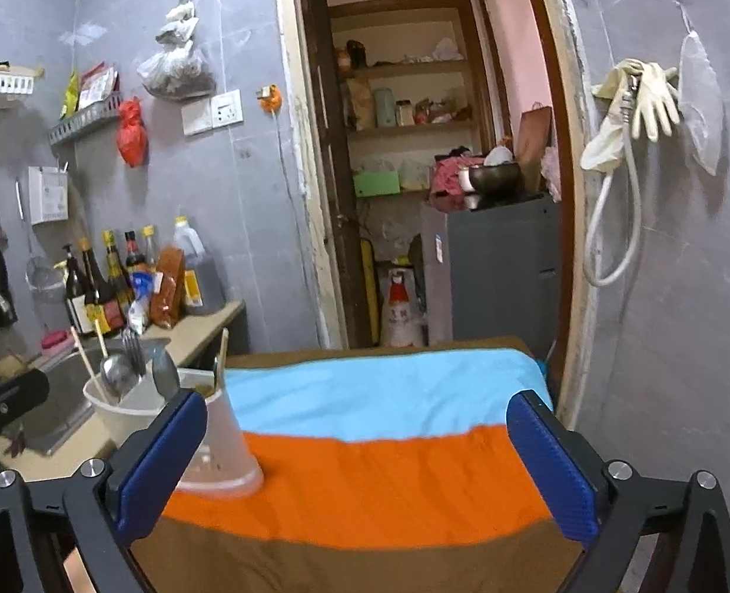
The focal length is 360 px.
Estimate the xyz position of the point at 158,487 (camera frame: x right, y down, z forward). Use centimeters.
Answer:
(-5.2, 5.0, 7.2)

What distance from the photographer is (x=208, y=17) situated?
67.4cm

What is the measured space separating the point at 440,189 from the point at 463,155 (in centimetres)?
31.8

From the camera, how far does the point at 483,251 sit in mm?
1205

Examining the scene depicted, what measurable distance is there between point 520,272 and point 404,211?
3.086ft

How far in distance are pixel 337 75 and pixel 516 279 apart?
3.990 feet

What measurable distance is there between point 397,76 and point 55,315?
209.4 cm

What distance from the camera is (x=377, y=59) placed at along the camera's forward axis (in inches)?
72.30

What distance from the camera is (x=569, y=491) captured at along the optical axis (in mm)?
69

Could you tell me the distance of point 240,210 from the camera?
85.5cm

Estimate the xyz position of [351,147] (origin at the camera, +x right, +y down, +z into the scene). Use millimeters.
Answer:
(-75, -890, 2033)

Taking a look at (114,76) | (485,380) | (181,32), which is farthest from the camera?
(114,76)

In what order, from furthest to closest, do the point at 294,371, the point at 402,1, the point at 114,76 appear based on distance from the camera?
the point at 402,1
the point at 114,76
the point at 294,371

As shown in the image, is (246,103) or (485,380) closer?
(485,380)

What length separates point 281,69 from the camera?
0.732m

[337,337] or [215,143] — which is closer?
[215,143]

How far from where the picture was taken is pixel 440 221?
1.258m

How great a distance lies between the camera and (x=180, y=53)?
645 millimetres

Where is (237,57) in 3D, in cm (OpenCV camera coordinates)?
(-31.4, -59.7, 71.8)

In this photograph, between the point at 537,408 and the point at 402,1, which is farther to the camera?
the point at 402,1

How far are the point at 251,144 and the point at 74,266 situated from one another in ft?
1.931

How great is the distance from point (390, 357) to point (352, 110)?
1.781m

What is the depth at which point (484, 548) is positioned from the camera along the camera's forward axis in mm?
236
